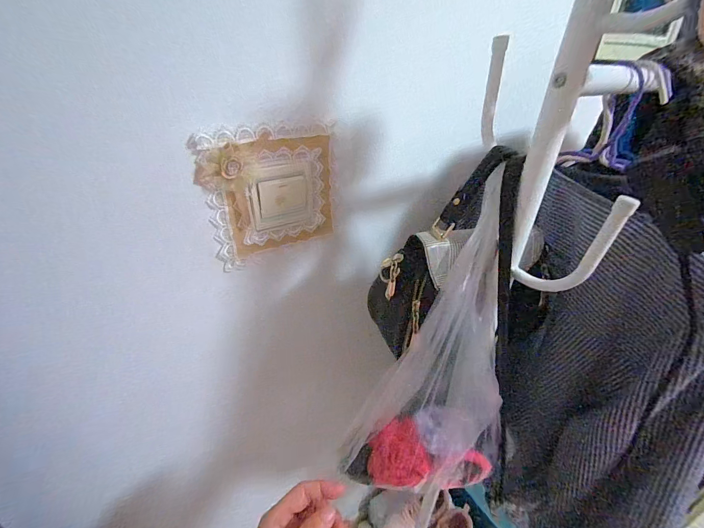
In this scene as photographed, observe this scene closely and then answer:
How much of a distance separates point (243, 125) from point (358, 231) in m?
0.242

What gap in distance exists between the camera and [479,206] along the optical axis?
0.353 metres

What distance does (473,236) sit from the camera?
360 millimetres

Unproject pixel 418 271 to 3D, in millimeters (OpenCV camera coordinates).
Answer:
(77, 9, 377)

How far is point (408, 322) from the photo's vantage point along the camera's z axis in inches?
15.05

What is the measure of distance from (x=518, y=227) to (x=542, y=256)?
12.3 centimetres

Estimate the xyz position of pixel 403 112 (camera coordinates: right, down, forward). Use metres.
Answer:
(0.073, -0.218, 0.461)

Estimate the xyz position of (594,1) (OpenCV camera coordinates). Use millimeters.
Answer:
(180, -196, 238)

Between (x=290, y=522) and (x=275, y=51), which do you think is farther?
(x=275, y=51)

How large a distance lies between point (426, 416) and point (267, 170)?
0.373 metres

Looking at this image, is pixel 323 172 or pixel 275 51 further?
pixel 323 172

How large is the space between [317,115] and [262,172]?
4.12 inches

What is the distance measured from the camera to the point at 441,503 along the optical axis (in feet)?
3.352

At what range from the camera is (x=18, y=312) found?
270mm

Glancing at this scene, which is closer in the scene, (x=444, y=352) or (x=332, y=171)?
(x=444, y=352)

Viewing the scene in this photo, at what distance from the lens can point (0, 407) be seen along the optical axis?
0.965 feet

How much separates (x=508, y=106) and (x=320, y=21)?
25.8cm

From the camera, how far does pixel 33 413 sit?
1.128 feet

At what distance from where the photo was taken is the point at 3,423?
30.9cm

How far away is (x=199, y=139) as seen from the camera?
1.151 ft

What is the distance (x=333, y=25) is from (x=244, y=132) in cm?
16.8
